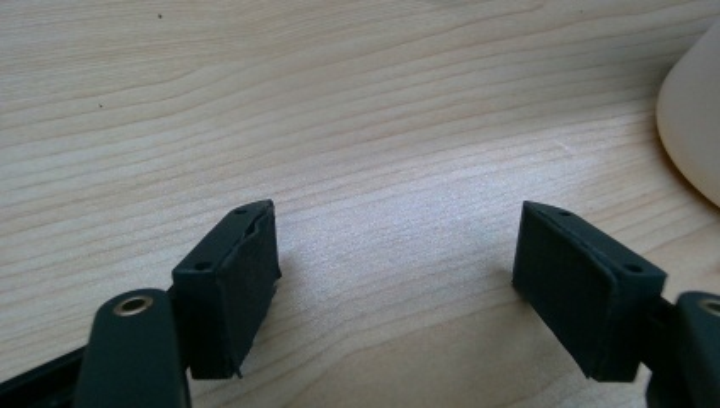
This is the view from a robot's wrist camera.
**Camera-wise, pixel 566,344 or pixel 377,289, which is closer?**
Pixel 566,344.

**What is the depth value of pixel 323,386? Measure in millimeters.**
92mm.

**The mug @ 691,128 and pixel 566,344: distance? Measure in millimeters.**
91mm.

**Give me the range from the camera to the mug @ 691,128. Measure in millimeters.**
115mm.

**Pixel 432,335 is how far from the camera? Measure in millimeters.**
98mm.

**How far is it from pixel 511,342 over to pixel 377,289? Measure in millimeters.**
38mm.

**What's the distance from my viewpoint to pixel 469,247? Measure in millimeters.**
110mm.

